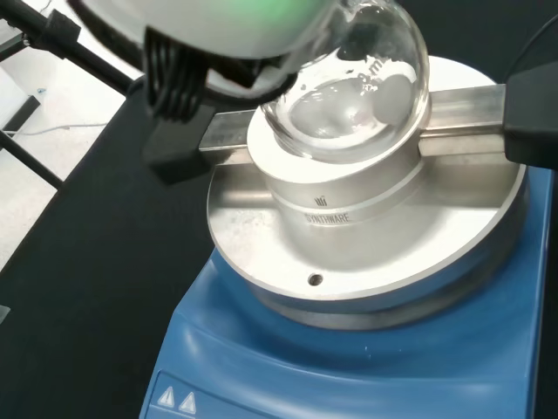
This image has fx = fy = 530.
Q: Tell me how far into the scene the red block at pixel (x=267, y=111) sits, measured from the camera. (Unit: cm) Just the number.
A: can't see any red block
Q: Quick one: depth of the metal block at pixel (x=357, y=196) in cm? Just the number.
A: 20.4
